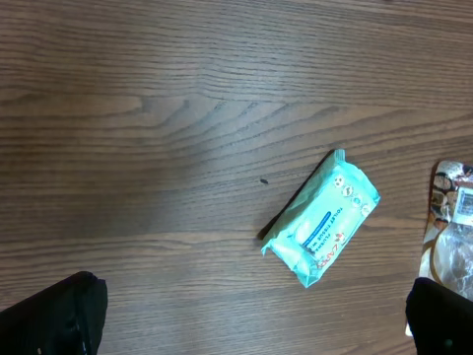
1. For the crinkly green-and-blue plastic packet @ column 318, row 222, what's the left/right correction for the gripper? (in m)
Something like 0.063 m right.
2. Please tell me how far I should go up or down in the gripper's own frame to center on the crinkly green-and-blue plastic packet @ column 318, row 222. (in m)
Move the gripper 0.102 m down.
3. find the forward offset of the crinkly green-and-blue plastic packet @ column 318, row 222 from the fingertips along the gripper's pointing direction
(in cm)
Estimated 18.9 cm.
